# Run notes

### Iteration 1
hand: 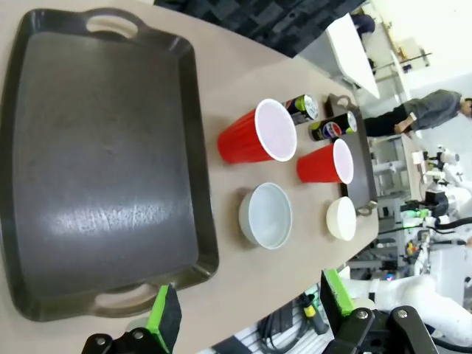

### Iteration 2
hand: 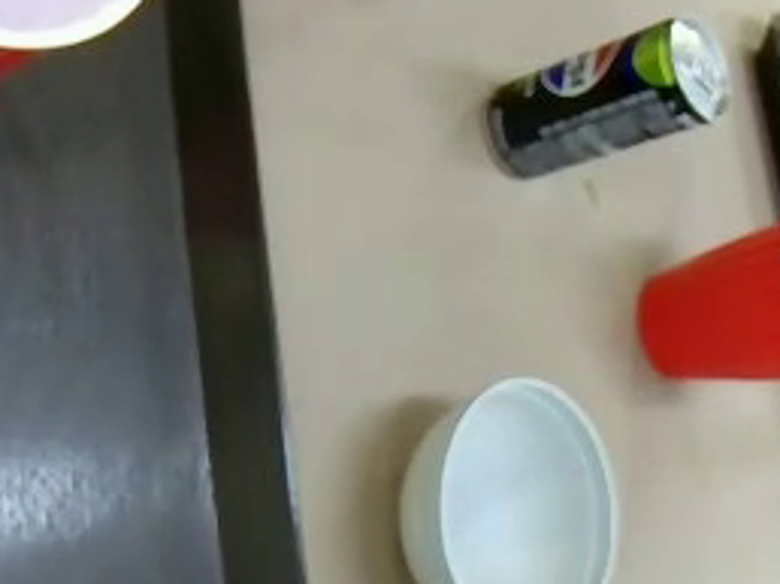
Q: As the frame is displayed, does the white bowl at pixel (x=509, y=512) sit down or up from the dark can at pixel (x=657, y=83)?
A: down
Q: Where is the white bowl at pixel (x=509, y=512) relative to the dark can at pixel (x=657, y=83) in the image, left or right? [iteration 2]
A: left
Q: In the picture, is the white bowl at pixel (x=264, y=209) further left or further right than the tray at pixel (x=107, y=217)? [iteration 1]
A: right
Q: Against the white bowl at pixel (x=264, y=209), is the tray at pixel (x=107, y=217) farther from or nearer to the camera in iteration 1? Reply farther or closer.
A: closer
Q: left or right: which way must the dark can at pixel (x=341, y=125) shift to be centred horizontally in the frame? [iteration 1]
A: left
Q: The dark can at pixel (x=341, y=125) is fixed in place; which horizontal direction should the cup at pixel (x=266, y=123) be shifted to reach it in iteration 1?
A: right
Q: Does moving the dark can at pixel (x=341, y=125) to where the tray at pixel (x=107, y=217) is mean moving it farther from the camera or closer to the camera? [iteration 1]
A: closer
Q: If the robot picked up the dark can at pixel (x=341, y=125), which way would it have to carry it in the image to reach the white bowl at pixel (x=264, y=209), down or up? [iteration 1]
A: down
